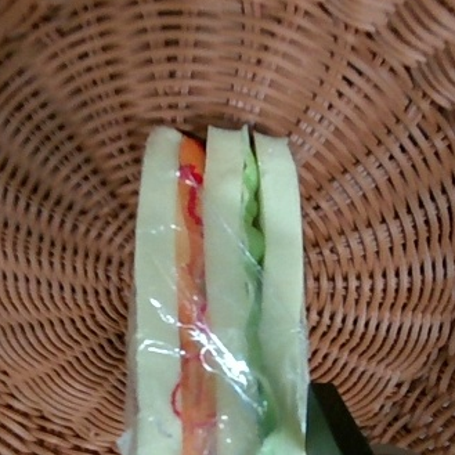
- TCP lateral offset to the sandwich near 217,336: Right: 0.019m.
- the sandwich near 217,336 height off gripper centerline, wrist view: Up: 0.021m.
